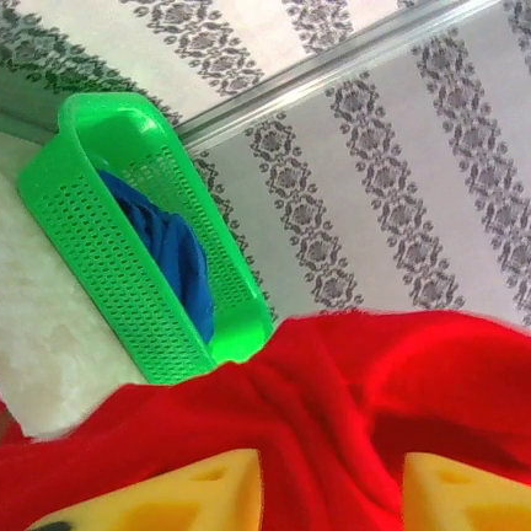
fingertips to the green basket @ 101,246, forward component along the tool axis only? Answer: 0.363 meters
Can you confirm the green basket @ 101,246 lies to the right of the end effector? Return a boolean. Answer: false
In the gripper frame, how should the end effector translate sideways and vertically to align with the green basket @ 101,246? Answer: left 0.219 meters and down 0.084 meters
